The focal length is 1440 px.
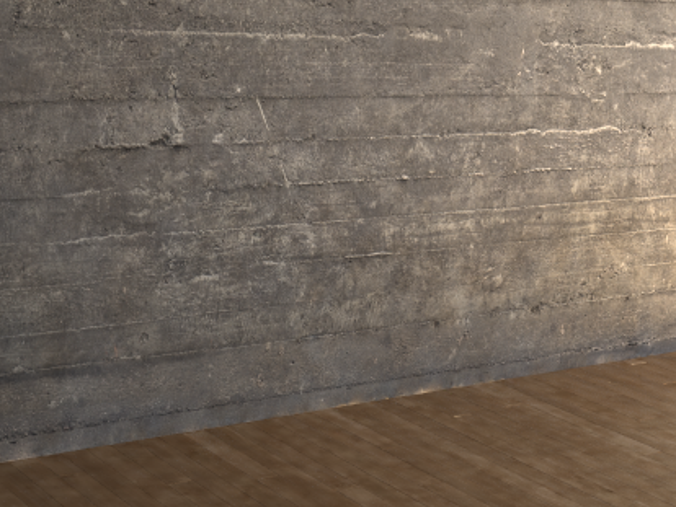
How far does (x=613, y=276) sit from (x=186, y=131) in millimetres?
1932

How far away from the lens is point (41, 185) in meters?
3.95

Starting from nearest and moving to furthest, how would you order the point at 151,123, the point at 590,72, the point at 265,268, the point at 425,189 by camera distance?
the point at 151,123 < the point at 265,268 < the point at 425,189 < the point at 590,72

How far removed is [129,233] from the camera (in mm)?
4152

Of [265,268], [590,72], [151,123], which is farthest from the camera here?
[590,72]

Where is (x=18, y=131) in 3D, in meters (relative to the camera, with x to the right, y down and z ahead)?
(-0.86, -0.33, 3.88)

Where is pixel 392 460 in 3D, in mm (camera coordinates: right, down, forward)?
(154, 582, 4313)

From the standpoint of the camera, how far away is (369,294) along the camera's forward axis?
4731 millimetres

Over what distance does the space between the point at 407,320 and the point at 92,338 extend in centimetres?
115

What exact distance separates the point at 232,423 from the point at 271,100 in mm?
985

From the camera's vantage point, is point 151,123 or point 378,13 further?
point 378,13

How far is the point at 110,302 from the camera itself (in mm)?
4167

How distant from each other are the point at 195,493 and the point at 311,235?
94 centimetres

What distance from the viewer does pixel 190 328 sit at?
4.35m

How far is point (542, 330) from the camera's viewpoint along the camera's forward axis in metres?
5.24

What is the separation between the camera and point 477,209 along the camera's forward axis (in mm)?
4936

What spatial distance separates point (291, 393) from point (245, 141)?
83 cm

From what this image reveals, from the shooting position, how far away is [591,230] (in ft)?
17.4

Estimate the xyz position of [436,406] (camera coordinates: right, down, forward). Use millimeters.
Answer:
(316, 483, 4821)

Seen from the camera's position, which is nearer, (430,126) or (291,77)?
(291,77)

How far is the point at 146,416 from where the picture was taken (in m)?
4.32

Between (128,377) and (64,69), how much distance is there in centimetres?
93

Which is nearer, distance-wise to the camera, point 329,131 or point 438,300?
point 329,131
